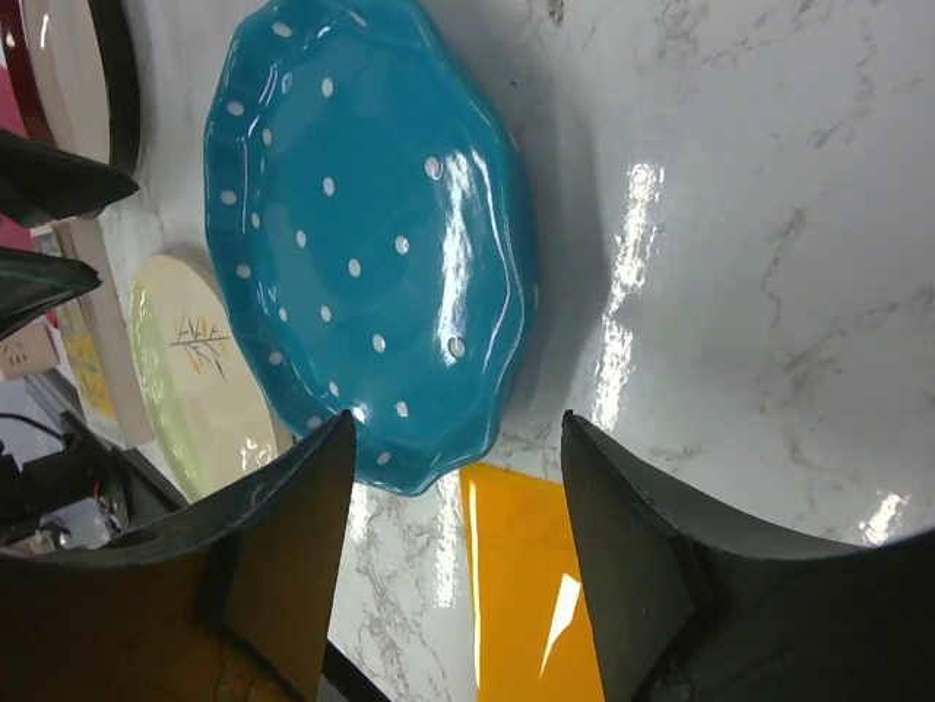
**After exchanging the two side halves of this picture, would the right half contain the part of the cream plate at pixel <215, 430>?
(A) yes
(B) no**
A

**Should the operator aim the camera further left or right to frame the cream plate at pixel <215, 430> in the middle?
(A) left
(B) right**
A

